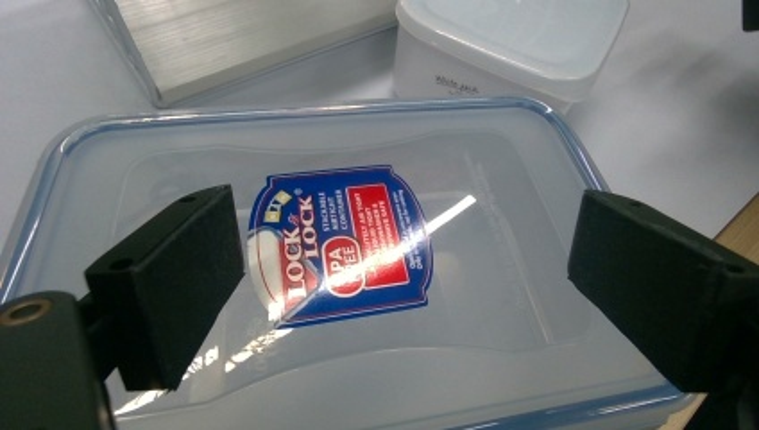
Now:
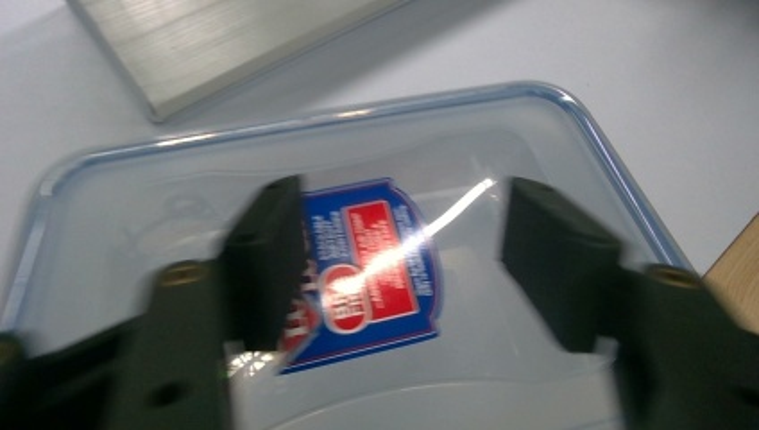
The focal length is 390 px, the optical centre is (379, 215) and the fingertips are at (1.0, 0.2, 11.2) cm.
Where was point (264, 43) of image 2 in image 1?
[271, 44]
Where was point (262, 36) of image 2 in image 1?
[270, 37]
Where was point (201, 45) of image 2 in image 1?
[211, 39]
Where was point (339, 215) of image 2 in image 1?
[341, 194]
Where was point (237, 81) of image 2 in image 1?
[243, 76]
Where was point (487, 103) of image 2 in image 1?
[480, 109]
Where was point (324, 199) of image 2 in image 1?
[328, 178]
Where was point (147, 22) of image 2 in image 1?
[160, 13]
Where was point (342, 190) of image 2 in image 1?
[345, 172]
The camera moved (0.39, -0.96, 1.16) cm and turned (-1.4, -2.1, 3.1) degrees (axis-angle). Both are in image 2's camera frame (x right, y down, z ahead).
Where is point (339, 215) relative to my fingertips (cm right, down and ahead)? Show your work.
In image 1: (341, 194)
Lens distortion: small
Corrected for the turn = (341, 194) rotated by (1.4, 2.1, -3.1) degrees = (354, 186)
Disparity in y = 186 - 215 = -29 px
Pixels from centre = 186 - 215 = -29 px
Depth = (focal length * move down - pixels from centre * move ahead) / disparity = (390 * (-0.96) - (-29) * 1.16) / (-29) = (-374.4 - (-33.64)) / (-29) = -340.76 / (-29) = 11.8 cm
Right of the camera = (x - centre x) * depth / focal length = (339 - 379) * 11.8 / 390 = -1.2 cm
Down from the camera = (y - centre y) * depth / focal length = (215 - 215) * 11.8 / 390 = 0.0 cm
Offset = (right, down, depth) - fingertips = (-1.2, 0.0, 11.8) - (1.0, 0.2, 11.2) = (-2.2, -0.2, 0.6) cm
Would the fingertips close on that exact spot? maybe
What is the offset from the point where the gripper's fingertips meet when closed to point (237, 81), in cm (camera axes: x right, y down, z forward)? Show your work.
In image 1: (243, 76)
Lens distortion: small
Corrected for the turn = (243, 76) rotated by (1.4, 2.1, -3.1) degrees = (250, 74)
Disparity in x = 250 - 237 = 13 px
Pixels from centre = 250 - 379 = -129 px
Depth = (focal length * move right - pixels from centre * move ahead) / disparity = (390 * 0.39 - (-129) * 1.16) / 13 = (152.1 - (-149.64)) / 13 = 301.74 / 13 = 23.2 cm
Right of the camera = (x - centre x) * depth / focal length = (237 - 379) * 23.2 / 390 = -8.4 cm
Down from the camera = (y - centre y) * depth / focal length = (81 - 215) * 23.2 / 390 = -8.0 cm
Offset = (right, down, depth) - fingertips = (-8.4, -8.0, 23.2) - (1.0, 0.2, 11.2) = (-9.4, -8.2, 12.0) cm
Would the fingertips close on that exact spot? no
